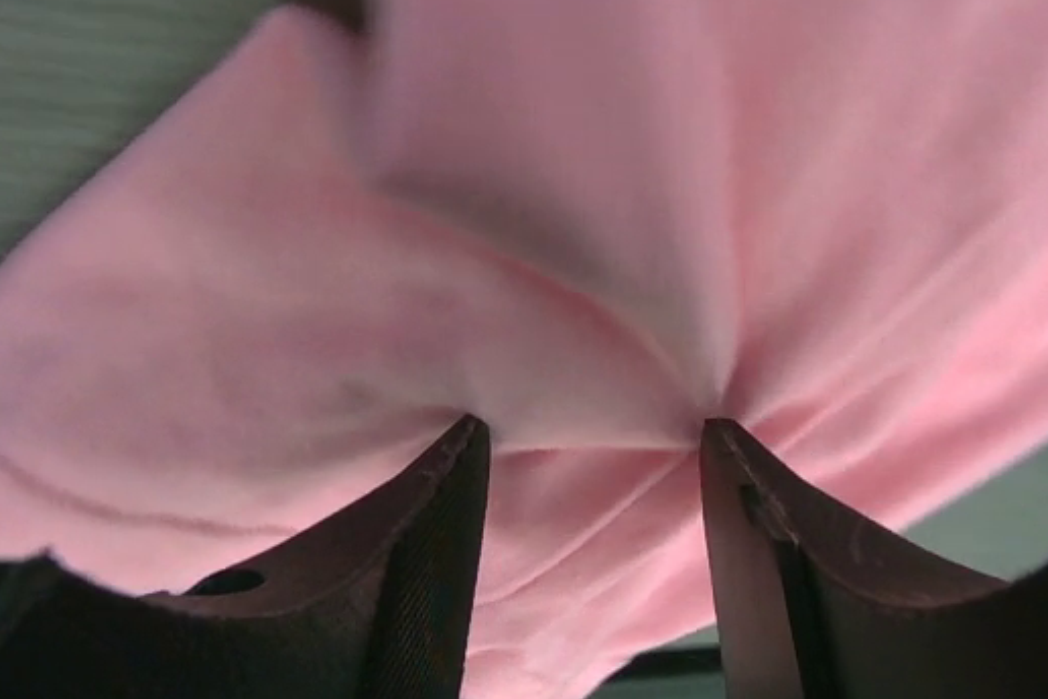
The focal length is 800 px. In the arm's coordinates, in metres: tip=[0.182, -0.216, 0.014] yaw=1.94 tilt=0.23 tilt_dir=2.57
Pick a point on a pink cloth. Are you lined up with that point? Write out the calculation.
Pink cloth: pixel (852, 147)
Where the gripper would land: (599, 427)
Gap right in the image ≈ 0.039 m
Gap up in the image ≈ 0.054 m
Image right, in the arm's axes = (cos(yaw), sin(yaw)) = (cos(1.94), sin(1.94)) = (-0.361, 0.933)
Image up, in the arm's axes = (-sin(yaw), cos(yaw)) = (-0.933, -0.361)
Move = gap right × image right + gap up × image up = 0.039 × (-0.361, 0.933) + 0.054 × (-0.933, -0.361) = (-0.064, 0.017) m
New position = tip + move = (0.182, -0.216) + (-0.064, 0.017) = (0.118, -0.199) m
Distance to move = √((-0.064)² + 0.017²) = 0.066 m
Lined up (within 0.02 m)? 0.066 ≥ 0.02, so no
